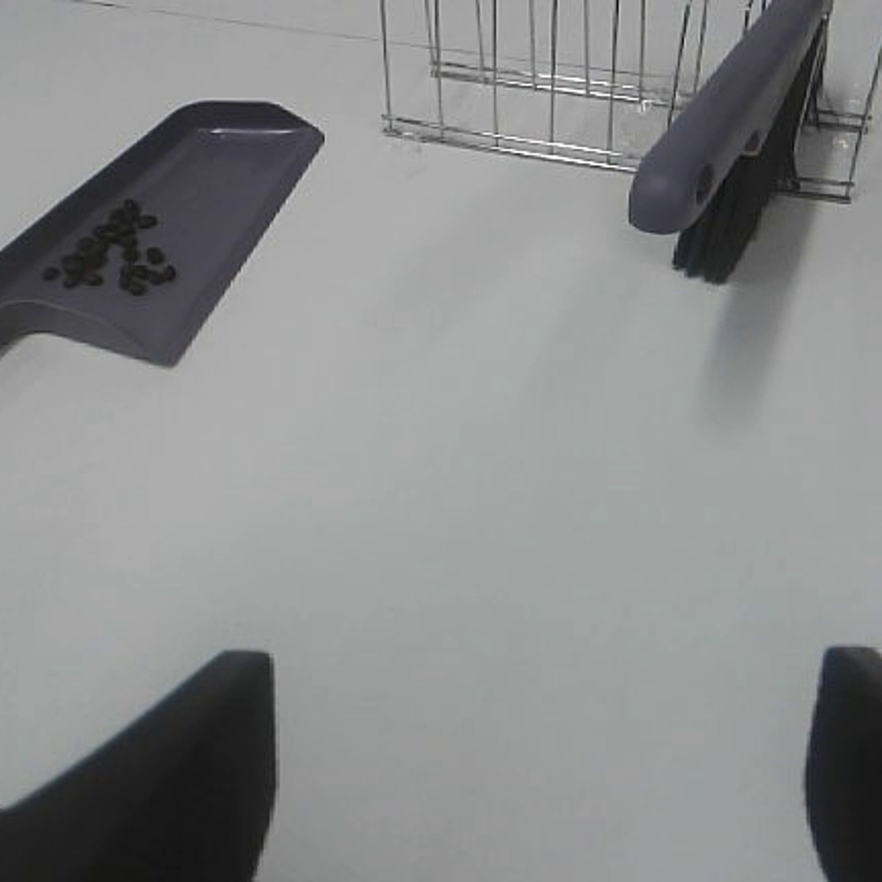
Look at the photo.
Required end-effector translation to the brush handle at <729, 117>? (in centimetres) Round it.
Right: 9 cm, then up: 5 cm, then forward: 37 cm.
